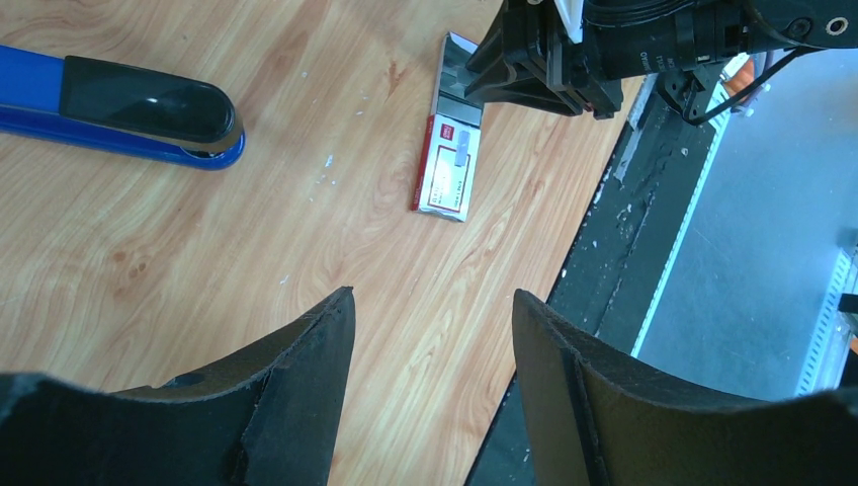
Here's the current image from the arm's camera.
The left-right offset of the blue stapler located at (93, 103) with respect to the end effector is 0.139 m to the left.
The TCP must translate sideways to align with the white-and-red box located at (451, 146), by 0.011 m to the right.
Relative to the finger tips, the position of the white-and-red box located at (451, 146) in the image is higher.
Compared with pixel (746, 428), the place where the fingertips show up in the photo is higher.
